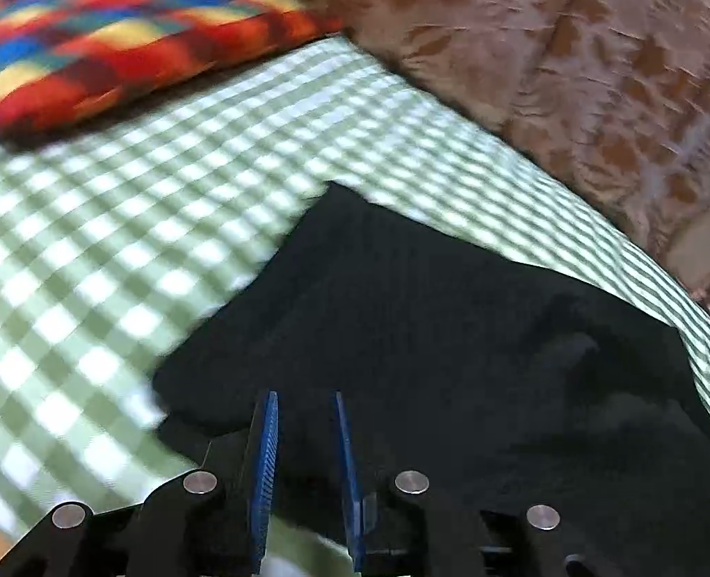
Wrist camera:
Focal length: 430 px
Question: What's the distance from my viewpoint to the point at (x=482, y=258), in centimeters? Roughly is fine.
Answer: Estimated at 28cm.

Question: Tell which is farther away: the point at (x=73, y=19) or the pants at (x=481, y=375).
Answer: Farther: the point at (x=73, y=19)

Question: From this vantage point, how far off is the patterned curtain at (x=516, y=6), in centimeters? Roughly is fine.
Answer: 38cm from the camera.

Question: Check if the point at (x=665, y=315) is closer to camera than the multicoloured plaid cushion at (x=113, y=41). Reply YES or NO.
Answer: NO.

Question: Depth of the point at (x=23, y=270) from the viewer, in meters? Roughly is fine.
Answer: Close to 0.16m.

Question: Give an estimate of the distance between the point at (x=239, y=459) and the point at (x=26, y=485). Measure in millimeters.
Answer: It's about 114mm.

